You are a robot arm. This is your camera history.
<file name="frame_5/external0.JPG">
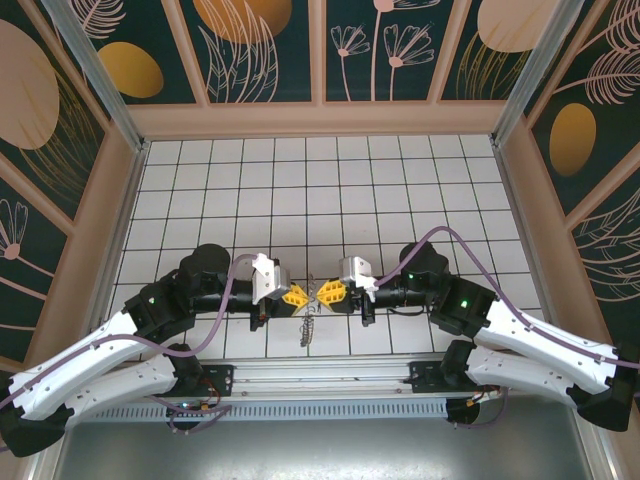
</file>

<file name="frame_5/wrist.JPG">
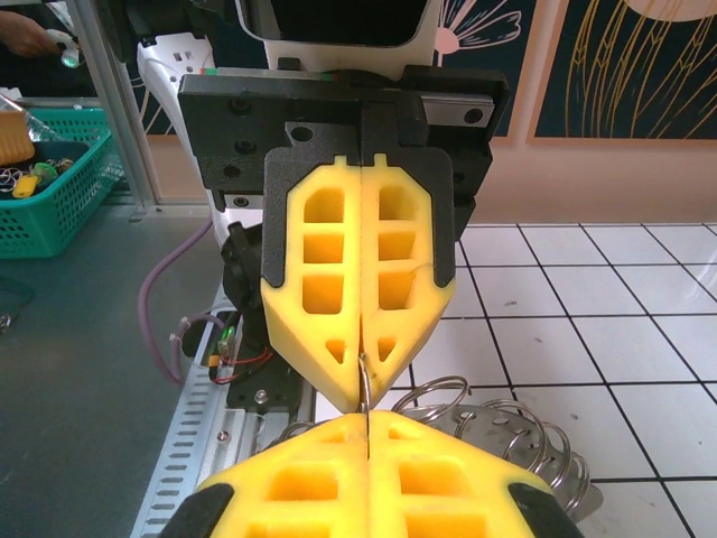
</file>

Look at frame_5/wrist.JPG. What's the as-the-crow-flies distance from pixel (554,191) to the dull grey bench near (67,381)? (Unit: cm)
72.9 centimeters

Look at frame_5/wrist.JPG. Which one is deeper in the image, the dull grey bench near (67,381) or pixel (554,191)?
pixel (554,191)

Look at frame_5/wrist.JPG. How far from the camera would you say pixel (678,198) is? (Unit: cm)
75.0 centimeters

